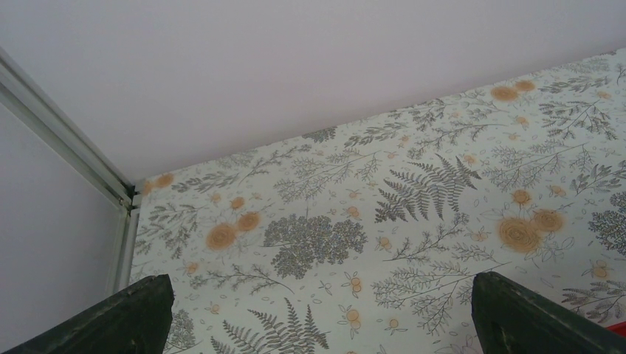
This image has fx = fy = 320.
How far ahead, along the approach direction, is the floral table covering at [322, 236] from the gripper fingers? 26.1cm
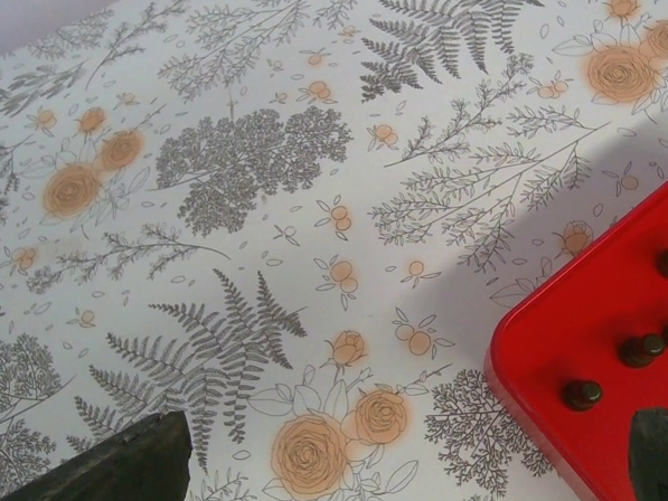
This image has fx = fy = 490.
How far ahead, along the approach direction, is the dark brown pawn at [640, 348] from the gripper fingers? 11.5cm
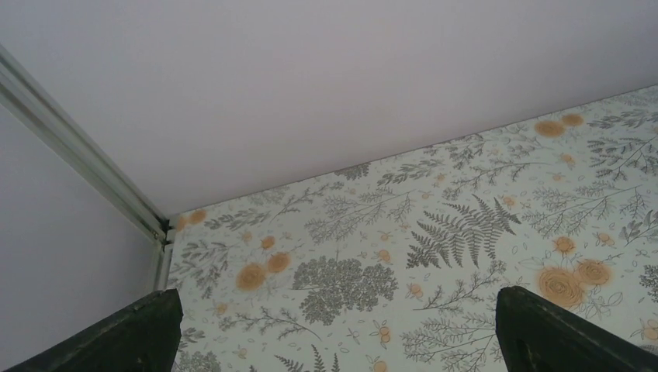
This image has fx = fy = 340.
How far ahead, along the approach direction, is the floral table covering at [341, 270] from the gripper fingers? 26.8cm
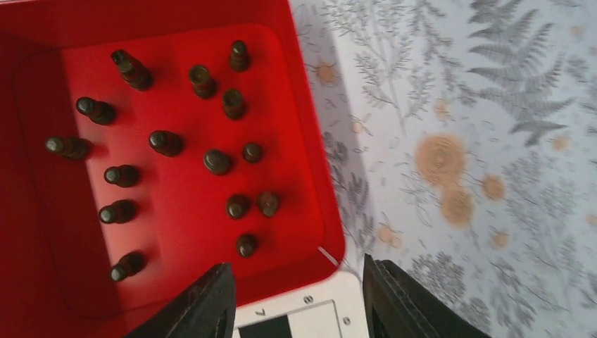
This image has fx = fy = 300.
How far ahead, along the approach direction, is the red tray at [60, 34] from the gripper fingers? 13.2cm
